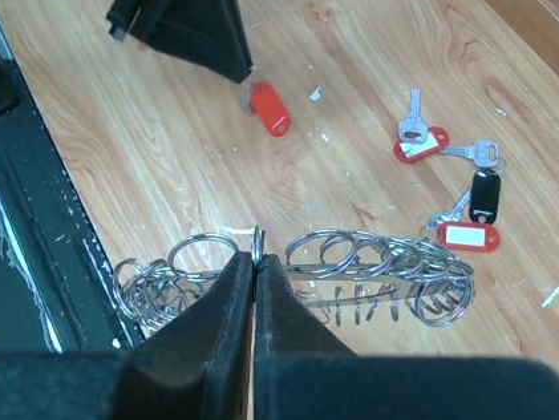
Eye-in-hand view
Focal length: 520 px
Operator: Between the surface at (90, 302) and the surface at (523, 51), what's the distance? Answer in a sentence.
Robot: Going straight from the surface at (90, 302) to the surface at (523, 51) covers 432 millimeters.
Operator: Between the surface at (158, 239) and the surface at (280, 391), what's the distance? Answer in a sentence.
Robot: Going straight from the surface at (158, 239) to the surface at (280, 391) covers 417 millimeters.
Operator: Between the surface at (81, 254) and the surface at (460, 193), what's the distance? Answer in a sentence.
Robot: Going straight from the surface at (81, 254) to the surface at (460, 193) covers 322 millimeters.
